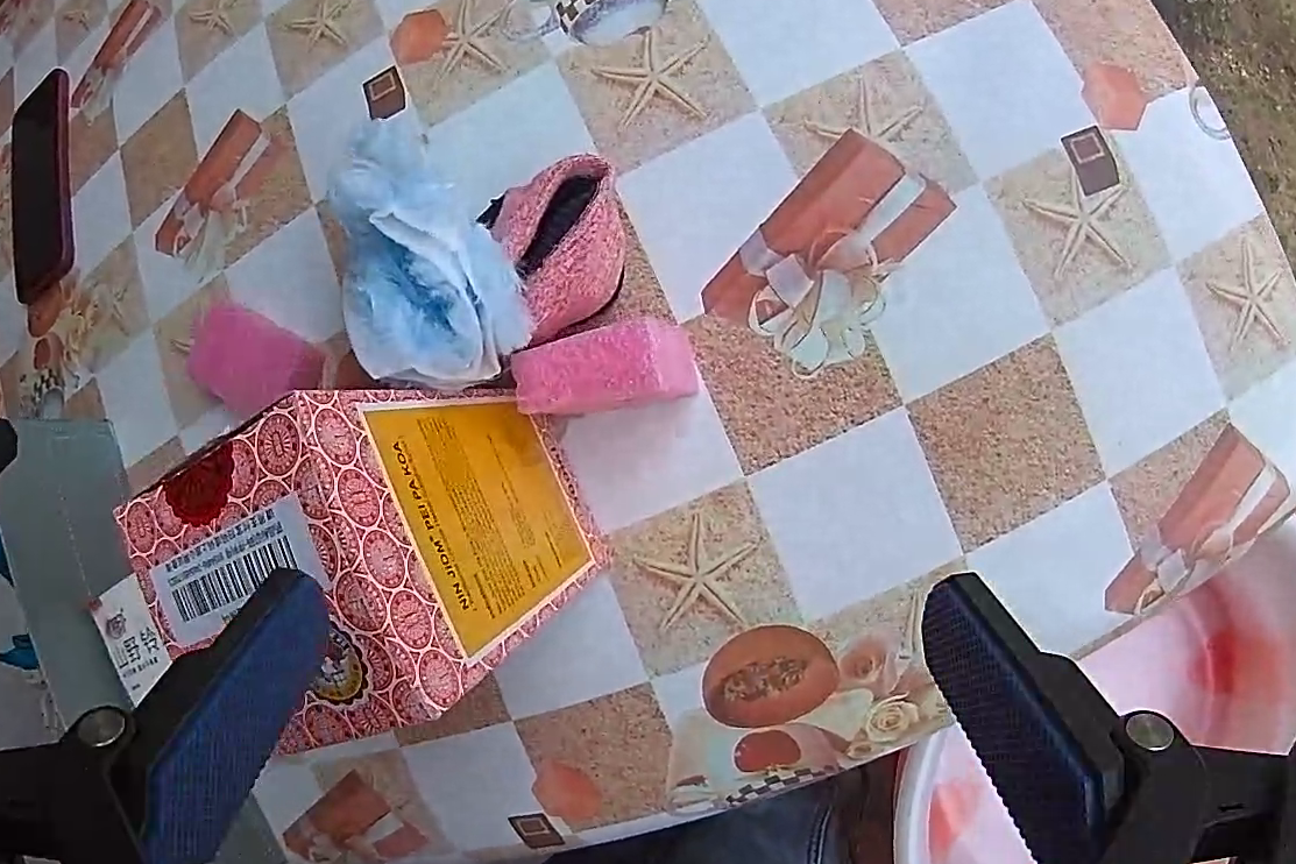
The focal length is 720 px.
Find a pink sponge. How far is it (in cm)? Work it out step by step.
Pixel: (623, 363)
Opposite edges: (596, 329), (611, 409)
Size in the image = sqrt((611 - 596)^2 + (409 - 329)^2) = 81 px
True size ≈ 2.4 cm
Distance from the camera = focal length * true size / size in the image = 720 * 2.4 / 81 = 21.3 cm
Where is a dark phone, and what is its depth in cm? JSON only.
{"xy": [41, 127], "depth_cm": 36.6}
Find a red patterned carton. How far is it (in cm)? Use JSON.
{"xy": [441, 526], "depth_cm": 17.3}
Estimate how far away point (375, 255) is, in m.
0.194
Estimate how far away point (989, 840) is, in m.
0.365
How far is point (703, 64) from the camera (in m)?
0.273
